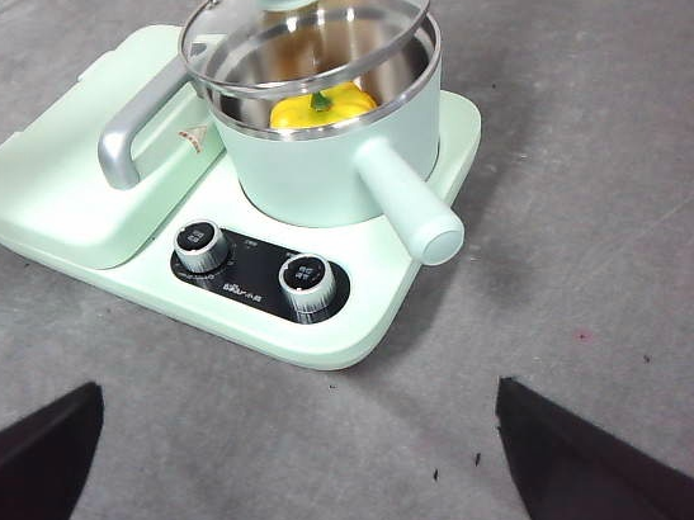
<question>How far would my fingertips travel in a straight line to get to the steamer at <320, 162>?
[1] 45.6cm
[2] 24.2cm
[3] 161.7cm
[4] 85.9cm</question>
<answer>2</answer>
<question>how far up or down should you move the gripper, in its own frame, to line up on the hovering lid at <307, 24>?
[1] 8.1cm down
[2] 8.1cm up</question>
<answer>2</answer>
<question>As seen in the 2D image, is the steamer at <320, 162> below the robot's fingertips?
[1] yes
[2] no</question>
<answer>2</answer>
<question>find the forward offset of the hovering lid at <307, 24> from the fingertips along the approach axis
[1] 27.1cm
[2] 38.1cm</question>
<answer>1</answer>
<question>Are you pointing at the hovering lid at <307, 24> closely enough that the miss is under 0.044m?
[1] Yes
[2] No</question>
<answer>2</answer>
